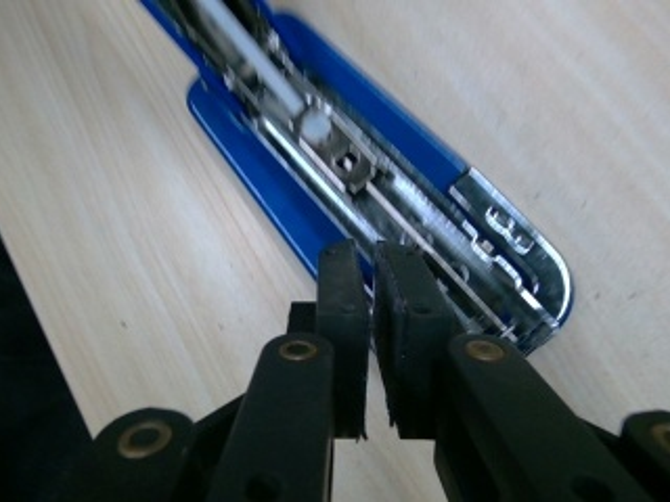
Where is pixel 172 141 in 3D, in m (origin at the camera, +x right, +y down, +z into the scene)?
(-0.058, -0.039, 0.161)

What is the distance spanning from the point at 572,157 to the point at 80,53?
0.180m

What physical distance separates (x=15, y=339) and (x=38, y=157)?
0.075 meters

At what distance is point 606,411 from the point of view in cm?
13.0

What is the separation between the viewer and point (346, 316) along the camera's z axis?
0.072 metres

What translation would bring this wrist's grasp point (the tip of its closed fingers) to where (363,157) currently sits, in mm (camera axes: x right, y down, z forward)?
(1, -30, 4)

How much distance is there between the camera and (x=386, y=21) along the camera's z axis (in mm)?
156

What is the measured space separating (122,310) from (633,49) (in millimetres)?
187

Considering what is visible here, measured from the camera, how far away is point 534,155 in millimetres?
143

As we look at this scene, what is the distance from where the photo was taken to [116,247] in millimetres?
158

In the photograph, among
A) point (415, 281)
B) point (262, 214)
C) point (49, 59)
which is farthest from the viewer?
point (49, 59)

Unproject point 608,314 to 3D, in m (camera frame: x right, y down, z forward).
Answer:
(0.080, 0.019, 0.133)

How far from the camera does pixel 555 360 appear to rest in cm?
13.3

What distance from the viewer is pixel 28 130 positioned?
17.0 cm

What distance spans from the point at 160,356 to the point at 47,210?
0.071m

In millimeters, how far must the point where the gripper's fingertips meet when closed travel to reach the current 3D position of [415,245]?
24

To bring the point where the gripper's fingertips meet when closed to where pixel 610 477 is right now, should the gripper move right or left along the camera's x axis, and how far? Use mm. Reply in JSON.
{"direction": "right", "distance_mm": 21}

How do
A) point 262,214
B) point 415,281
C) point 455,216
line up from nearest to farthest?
point 415,281, point 455,216, point 262,214

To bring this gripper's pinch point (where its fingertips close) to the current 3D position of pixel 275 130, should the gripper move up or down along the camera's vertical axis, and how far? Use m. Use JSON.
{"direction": "up", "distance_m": 0.041}

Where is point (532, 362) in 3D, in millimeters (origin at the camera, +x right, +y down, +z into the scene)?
(58, 33, 134)

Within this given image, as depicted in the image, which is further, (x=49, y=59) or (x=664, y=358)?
(x=49, y=59)

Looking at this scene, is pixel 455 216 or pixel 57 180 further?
pixel 57 180

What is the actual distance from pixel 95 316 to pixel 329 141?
4.08 inches

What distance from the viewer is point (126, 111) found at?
0.165m

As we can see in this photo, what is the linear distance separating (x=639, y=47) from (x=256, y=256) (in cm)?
13.8

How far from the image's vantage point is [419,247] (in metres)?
0.129

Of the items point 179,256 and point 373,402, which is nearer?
point 373,402
